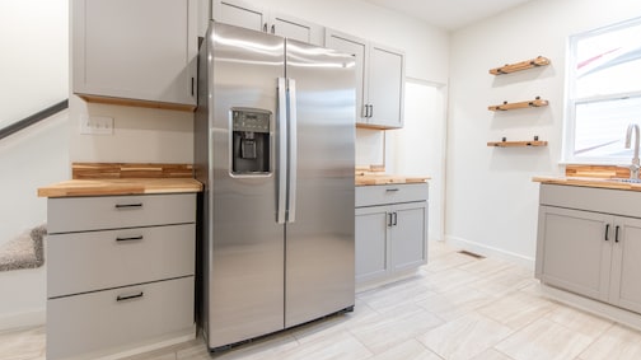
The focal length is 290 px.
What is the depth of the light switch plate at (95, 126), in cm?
201.0
